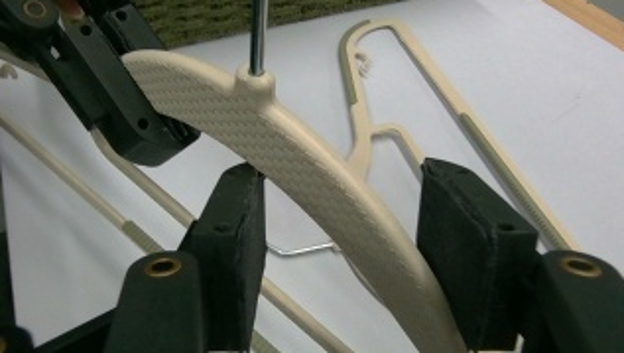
Q1. Of the two, the point at <26, 103> and the point at <243, 271>, which one is farther back?
A1. the point at <26, 103>

Q2. Can you tell how far the point at <357, 103> is from the camera?
A2. 0.30m

Q3. Which of the point at <491, 85> or the point at <623, 34> is the shorter distance from the camera?
A3. the point at <491, 85>

